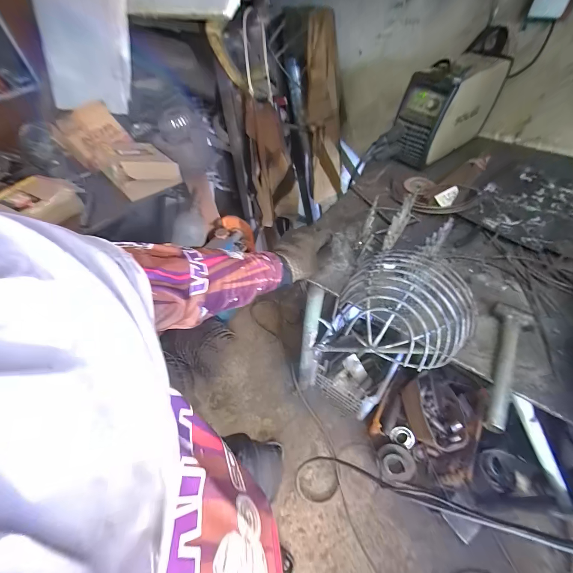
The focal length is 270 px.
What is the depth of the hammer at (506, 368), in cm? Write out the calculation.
Edges: (511, 306), (501, 432)
True span across the line of sight ~ 21.1 cm
Span in the image = sqrt((511 - 501)**2 + (432 - 306)**2) = 126 px
Depth = focal length * true span / span in the image = 270 * 21.1 / 126 = 45.2 cm
